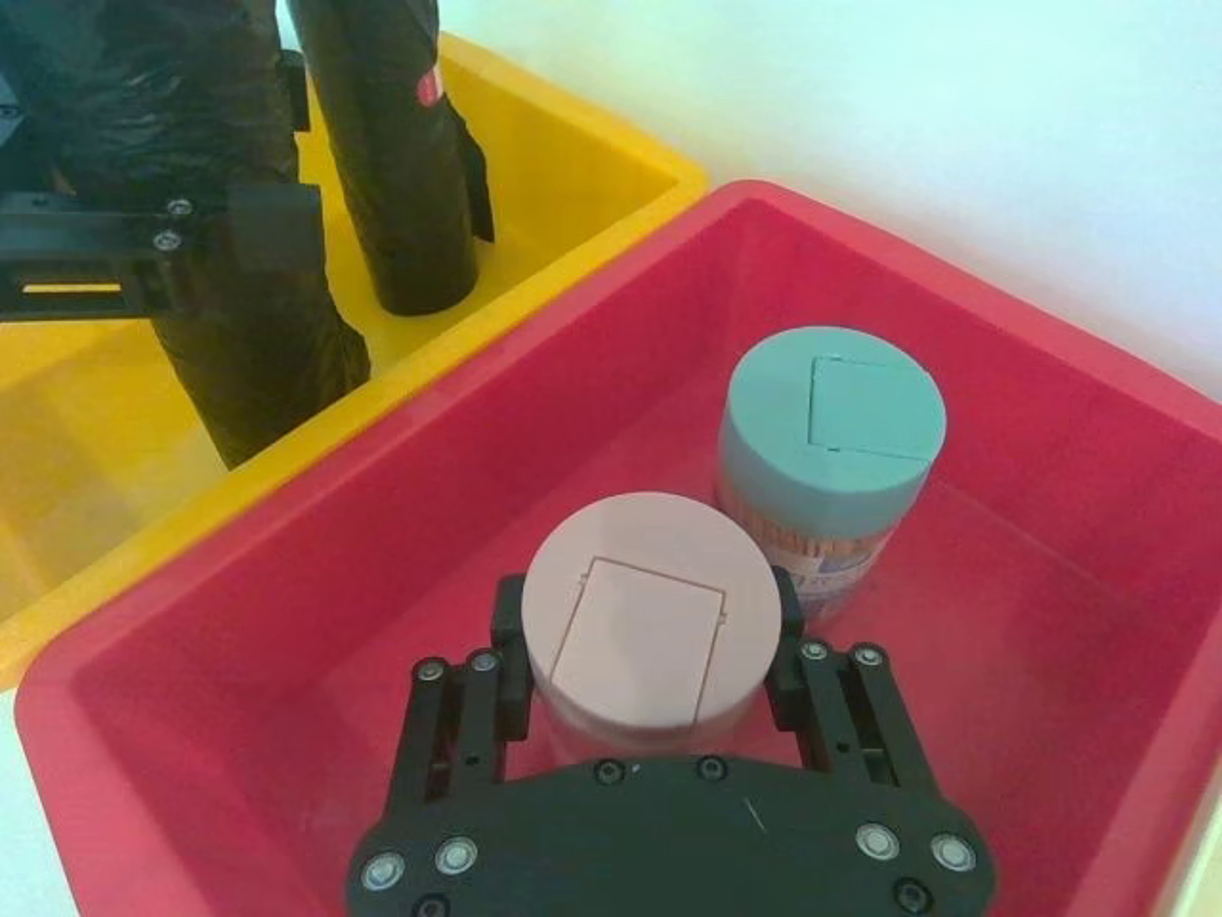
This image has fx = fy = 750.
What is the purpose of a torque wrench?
A torque wrench is used to tighten a fastener to a specified torque.

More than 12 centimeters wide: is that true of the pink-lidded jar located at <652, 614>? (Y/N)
N

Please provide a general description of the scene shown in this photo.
A black gripper is positioned around a container with a pale pink lid inside a red bin, and a second container with a teal lid stands close by. A yellow bin adjoins the red one, and dark cylindrical forms with a crinkled black covering extend over it from the upper left. The area surrounding the bins is pale and plain.

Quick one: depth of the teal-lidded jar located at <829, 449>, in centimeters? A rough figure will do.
16 centimeters

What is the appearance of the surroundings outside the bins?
The surroundings outside the bins are mostly a plain, whitish surface.

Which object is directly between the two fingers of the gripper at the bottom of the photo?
The container with the pale pink lid.

